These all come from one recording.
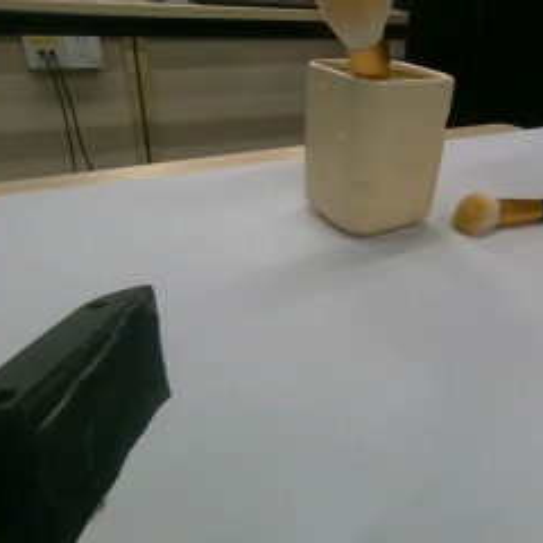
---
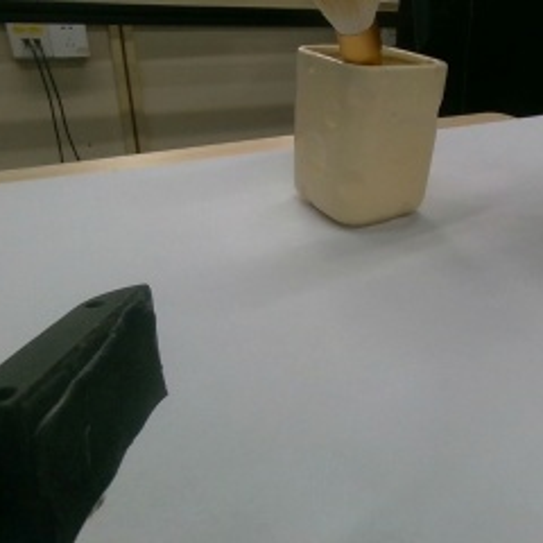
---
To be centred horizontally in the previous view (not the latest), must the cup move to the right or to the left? Left.
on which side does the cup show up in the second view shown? Right.
